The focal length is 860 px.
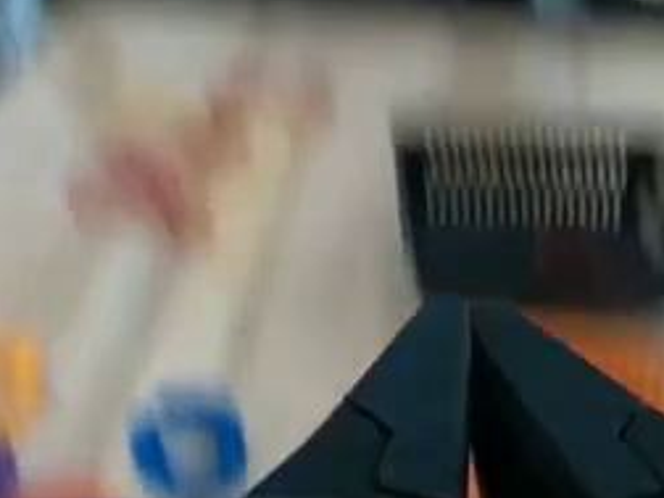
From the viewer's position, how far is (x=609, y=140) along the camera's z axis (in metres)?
0.47

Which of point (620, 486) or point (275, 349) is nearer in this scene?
point (620, 486)

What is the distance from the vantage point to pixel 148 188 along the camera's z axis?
0.52m

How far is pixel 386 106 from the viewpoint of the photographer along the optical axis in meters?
0.60

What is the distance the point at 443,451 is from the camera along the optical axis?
67 mm

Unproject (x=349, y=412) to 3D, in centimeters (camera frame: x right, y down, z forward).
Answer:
(0.2, 1.4, 7.4)

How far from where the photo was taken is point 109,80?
625mm

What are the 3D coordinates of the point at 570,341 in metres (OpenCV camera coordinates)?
(0.120, 0.046, 0.424)

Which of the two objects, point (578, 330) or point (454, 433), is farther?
point (578, 330)

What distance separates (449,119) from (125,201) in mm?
225

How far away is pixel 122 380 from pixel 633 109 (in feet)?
1.32

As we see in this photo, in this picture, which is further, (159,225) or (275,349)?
(159,225)

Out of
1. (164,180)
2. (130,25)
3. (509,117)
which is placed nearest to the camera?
(164,180)

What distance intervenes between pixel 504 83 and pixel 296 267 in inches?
10.07

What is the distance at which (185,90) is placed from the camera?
0.61 metres

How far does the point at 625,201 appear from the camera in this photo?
489 mm

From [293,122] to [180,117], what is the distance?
78 mm

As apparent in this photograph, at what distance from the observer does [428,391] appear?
0.08 metres

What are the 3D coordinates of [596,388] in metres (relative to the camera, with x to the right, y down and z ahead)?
(0.024, 0.013, 0.077)

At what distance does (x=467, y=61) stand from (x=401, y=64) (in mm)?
53

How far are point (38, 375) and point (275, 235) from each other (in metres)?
0.15

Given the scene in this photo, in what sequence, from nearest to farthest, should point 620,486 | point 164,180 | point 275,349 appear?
point 620,486 → point 275,349 → point 164,180

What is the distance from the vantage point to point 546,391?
0.08 metres
